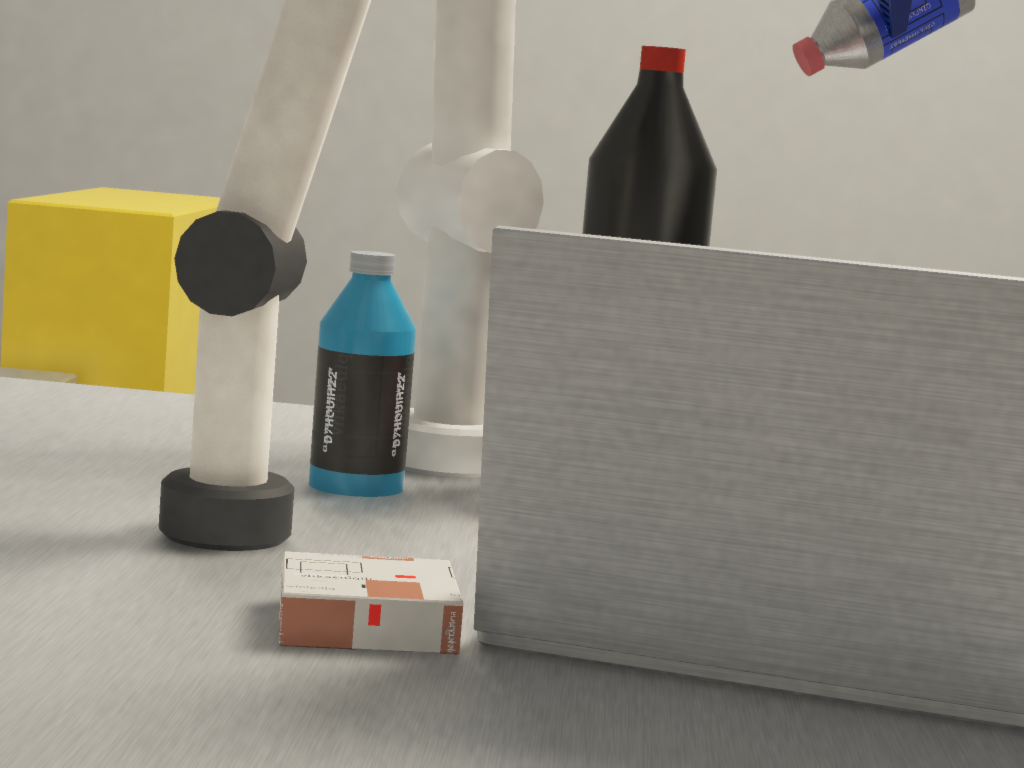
1. Find the depth of the box located at x=369, y=603. (in centimetres)
Approximately 90.0 cm
2. Find the depth of the bottle located at x=868, y=34. (in centimetres)
Approximately 153.0 cm
3. Find the depth of the point at x=678, y=617. (in centimetres)
Approximately 89.3 cm
4. Find the depth of the point at x=249, y=656. (in centimetres)
Approximately 87.8 cm
5. Find the depth of the laptop located at x=756, y=471. (in centimetres)
Approximately 86.5 cm
6. Find the depth of the point at x=451, y=369. (in centimetres)
Approximately 134.1 cm
7. whats closer to the camera the point at x=862, y=575 or the point at x=188, y=190
The point at x=862, y=575
